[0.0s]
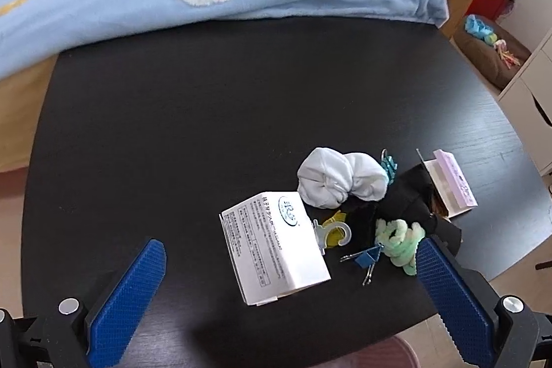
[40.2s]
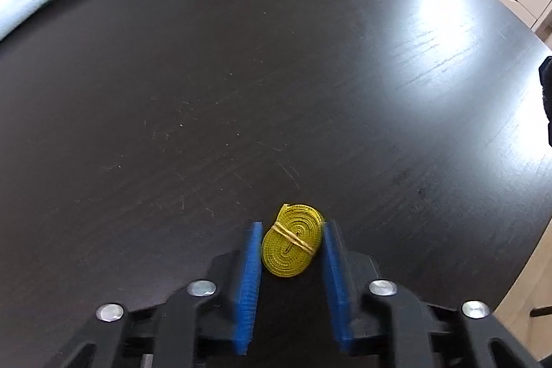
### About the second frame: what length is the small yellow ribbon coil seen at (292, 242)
I'd guess 3.1 centimetres.

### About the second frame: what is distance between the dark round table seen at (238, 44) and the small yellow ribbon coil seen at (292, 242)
roughly 12.1 centimetres

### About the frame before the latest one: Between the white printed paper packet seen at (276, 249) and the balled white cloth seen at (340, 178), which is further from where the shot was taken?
The more distant is the balled white cloth.

